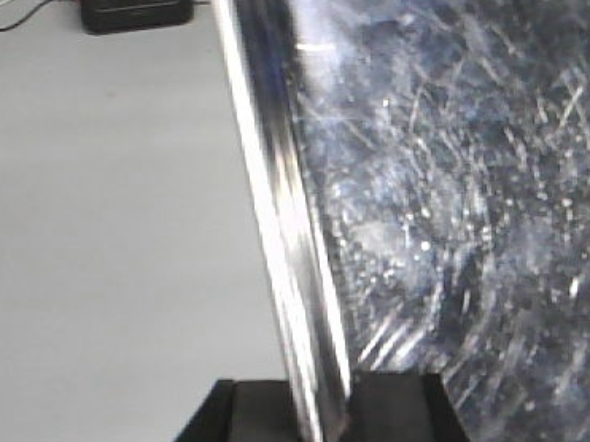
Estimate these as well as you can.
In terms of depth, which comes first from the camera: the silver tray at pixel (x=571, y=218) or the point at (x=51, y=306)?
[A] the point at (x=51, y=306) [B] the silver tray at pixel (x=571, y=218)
[B]
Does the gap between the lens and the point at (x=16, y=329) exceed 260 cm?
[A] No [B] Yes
[A]
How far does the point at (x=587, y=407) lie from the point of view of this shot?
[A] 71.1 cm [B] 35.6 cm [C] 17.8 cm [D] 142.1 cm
[C]
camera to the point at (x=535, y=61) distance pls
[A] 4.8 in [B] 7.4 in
[B]
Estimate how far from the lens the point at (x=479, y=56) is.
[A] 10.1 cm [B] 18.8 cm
[B]
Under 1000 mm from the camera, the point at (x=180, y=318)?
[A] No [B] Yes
[A]
